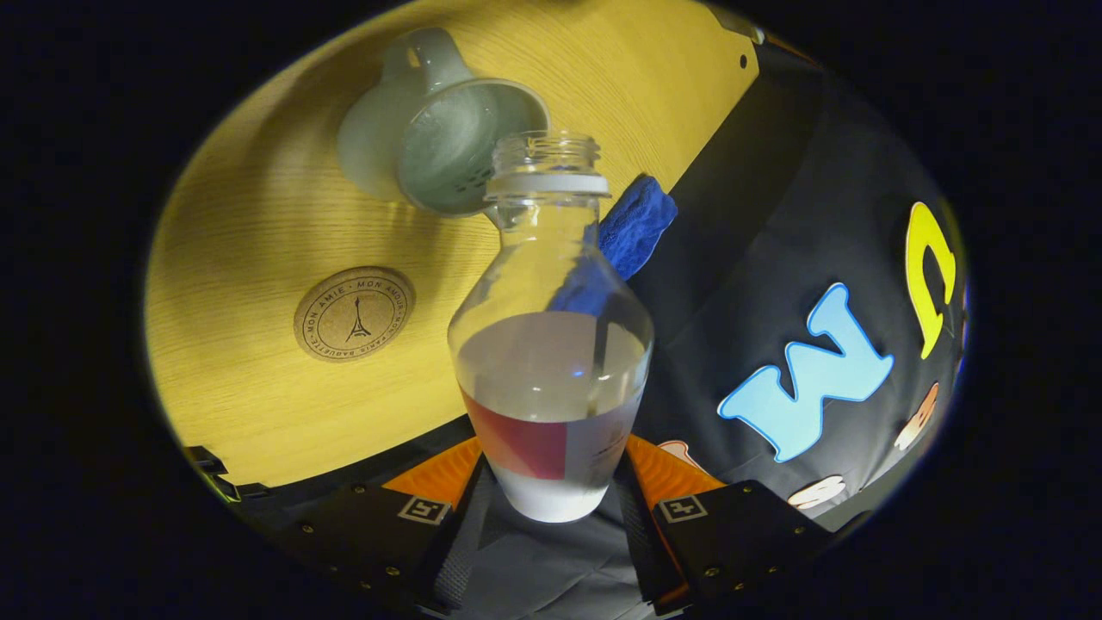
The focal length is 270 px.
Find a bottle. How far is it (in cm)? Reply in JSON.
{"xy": [548, 330], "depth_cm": 6.8}
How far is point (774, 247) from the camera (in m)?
0.336
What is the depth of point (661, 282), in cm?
46.0
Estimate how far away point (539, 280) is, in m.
0.071
